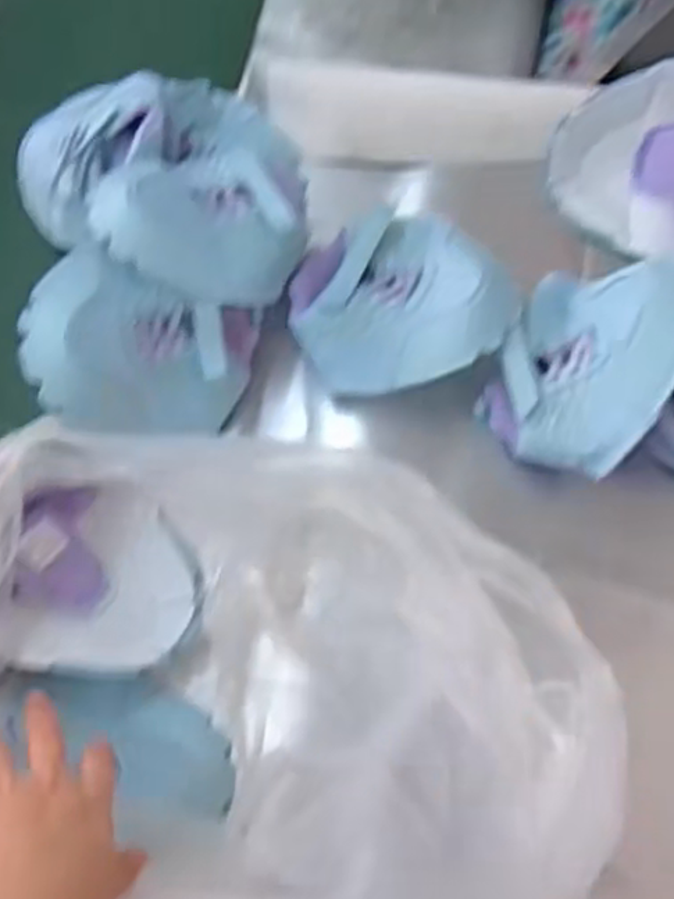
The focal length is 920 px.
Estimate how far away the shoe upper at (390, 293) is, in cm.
67.9
